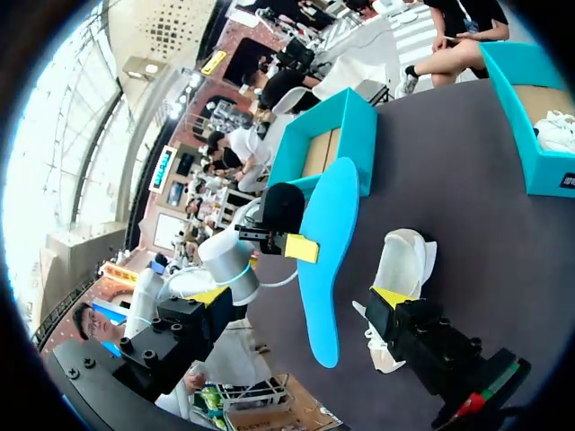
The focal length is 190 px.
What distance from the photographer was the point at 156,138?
15.863 feet

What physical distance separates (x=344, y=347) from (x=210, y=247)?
414mm

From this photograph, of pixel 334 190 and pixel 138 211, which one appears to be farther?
pixel 138 211

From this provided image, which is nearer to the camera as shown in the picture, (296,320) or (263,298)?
(296,320)

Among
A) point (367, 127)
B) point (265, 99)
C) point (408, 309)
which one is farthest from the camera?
point (265, 99)

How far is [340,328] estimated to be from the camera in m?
0.435

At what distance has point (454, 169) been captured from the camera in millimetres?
295

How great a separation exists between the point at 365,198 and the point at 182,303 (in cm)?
49.2

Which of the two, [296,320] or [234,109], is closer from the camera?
[296,320]

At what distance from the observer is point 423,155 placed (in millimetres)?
365

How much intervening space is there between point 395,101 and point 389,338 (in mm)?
636

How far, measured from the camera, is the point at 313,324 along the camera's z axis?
0.207 metres

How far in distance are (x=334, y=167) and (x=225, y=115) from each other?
465.5 cm

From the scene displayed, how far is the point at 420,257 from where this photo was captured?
0.259 metres

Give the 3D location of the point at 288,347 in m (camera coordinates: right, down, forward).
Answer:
(-0.042, 0.456, 0.574)

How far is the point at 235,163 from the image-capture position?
2757 millimetres

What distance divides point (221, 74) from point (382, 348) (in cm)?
719.2

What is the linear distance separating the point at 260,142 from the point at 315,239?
2292 mm

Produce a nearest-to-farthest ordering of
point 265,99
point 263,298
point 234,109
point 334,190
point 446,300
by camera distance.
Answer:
point 334,190
point 446,300
point 263,298
point 265,99
point 234,109

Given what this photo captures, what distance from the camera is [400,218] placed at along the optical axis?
1.287 ft

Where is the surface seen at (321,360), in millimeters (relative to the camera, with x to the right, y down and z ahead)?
(28, 187, 202)

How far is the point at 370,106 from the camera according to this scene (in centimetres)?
49.2

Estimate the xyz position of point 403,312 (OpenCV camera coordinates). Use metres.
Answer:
(0.047, 0.041, 0.069)
